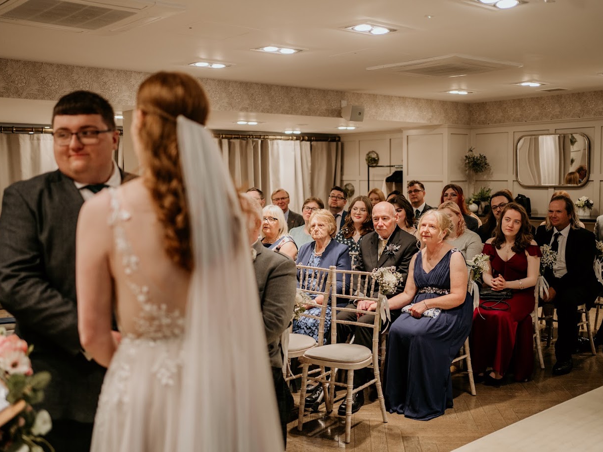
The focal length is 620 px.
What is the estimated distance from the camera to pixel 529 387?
4601 millimetres

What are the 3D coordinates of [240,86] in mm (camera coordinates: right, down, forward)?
(-644, -1489, 6606)

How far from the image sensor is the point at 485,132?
30.6 feet

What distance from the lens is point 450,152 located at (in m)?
9.06

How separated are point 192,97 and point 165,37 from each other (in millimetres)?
3129

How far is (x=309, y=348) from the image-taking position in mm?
3923

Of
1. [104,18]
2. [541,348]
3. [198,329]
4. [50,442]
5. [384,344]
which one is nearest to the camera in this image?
[198,329]

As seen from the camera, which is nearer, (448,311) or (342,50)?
(448,311)

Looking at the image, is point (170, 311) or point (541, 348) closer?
point (170, 311)

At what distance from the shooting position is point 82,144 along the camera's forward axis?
1702mm

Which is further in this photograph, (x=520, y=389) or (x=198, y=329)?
(x=520, y=389)

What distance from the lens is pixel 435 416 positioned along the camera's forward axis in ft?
13.2

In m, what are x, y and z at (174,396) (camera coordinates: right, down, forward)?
(-0.31, 0.42, 1.54)

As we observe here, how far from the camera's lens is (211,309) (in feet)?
4.94

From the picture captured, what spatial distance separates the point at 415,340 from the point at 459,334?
37 centimetres

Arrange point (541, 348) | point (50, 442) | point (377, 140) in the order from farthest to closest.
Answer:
point (377, 140) → point (541, 348) → point (50, 442)

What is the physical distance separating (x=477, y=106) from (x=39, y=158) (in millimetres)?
6208

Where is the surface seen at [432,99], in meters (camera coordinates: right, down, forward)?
(1.83, -1.76, 8.69)

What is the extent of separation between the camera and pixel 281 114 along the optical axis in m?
7.05

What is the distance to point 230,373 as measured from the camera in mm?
1572

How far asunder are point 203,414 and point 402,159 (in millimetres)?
8830

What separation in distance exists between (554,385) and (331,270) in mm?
2018

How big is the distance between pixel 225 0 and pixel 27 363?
2453 millimetres
